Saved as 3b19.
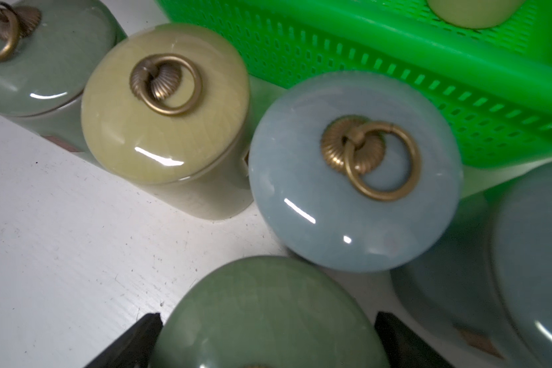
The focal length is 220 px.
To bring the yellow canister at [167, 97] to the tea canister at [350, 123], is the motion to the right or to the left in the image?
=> right
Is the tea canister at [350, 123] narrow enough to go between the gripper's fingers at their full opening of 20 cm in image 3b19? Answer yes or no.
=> yes
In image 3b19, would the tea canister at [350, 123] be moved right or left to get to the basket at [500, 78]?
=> right
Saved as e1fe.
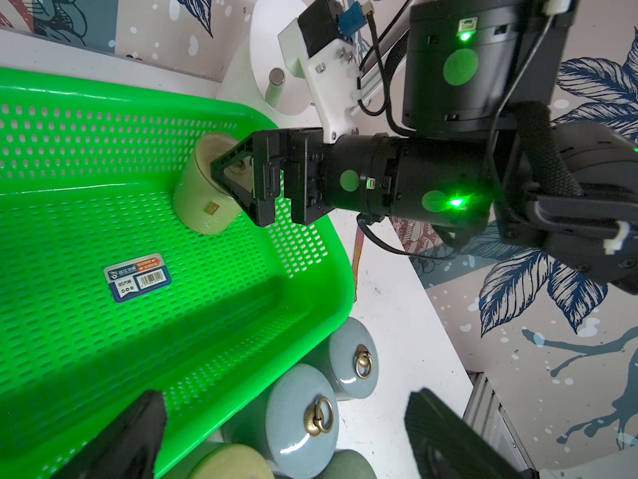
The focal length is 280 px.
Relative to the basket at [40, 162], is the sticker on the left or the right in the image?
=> right
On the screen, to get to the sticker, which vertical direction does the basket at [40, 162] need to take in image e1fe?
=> down
